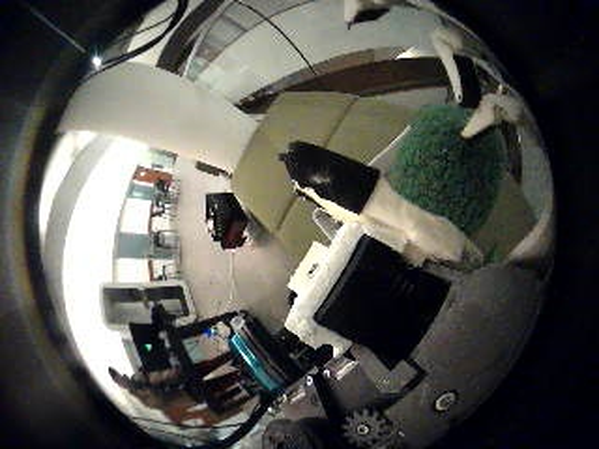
<question>Which lies at the greater depth: the spot at pixel (268, 287) or the spot at pixel (182, 266)? Answer in a sentence.</question>
<answer>Comparing the spot at pixel (268, 287) with the spot at pixel (182, 266), the object at greater depth is the spot at pixel (182, 266).</answer>
<question>Find which of the spot at pixel (266, 219) and the spot at pixel (175, 184) lies farther from the camera. Answer in a sentence.</question>
<answer>Of the spot at pixel (266, 219) and the spot at pixel (175, 184), the camera is farther from the spot at pixel (175, 184).</answer>
<question>How far from the camera would you say the spot at pixel (324, 111) is? Roughly is fine. Answer in a sentence.</question>
<answer>The depth of the spot at pixel (324, 111) is 0.5m.</answer>
<question>How far back from the lens is the spot at pixel (182, 274)? Roughly is fine. Answer in a sentence.</question>
<answer>From where the picture was taken, the spot at pixel (182, 274) is about 3.0m away.</answer>
